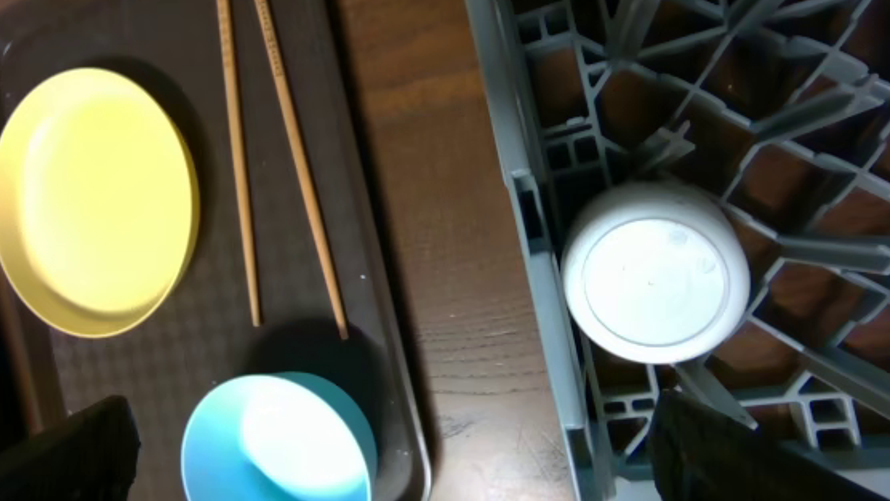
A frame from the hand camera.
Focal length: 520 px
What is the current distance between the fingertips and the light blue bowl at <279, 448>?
10.6 inches

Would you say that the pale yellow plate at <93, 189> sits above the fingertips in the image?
yes

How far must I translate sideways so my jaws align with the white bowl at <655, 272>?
right: 3.5 inches

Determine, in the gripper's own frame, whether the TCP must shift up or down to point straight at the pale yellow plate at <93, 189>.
down

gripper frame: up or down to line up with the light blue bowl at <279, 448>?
down

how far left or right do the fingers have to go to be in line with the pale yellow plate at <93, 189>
left: 8.3 inches

